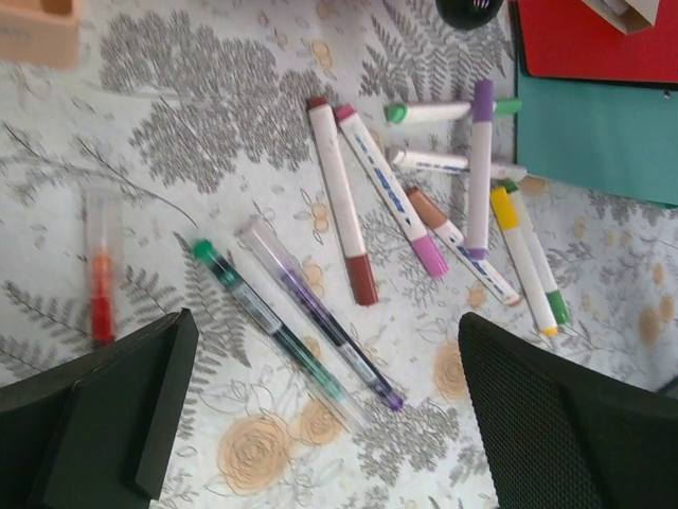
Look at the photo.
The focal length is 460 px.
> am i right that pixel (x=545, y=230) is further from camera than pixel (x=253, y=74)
Yep.
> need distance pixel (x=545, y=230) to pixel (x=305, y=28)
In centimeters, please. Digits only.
24.1
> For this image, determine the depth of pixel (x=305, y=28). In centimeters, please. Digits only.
26.4
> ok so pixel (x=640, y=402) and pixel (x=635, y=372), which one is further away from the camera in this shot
pixel (x=635, y=372)
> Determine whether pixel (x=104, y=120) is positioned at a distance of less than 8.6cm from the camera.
Nope.
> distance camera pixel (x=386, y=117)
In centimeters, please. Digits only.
29.1
